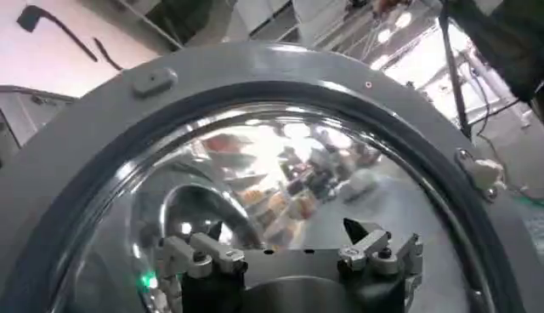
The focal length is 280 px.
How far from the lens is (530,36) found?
938mm

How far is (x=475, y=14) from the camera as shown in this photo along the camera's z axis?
99.6 cm

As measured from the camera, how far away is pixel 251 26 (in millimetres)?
3934

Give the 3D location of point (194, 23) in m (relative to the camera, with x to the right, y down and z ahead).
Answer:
(-1.155, -2.008, 4.103)

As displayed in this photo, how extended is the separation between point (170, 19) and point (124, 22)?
2.670 feet

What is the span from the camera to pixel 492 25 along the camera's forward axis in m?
0.991

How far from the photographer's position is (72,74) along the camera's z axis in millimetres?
2038

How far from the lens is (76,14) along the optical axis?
8.010ft

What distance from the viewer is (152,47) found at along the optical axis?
3.686 meters

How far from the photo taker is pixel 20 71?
1647 mm

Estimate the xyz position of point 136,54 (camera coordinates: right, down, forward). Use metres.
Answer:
(-1.548, -1.203, 3.165)

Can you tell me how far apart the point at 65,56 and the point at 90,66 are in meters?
0.212

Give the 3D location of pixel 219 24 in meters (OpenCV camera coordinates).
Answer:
(-0.785, -2.006, 4.128)

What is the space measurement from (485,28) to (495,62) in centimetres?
12.9

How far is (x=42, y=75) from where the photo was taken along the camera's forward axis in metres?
1.781
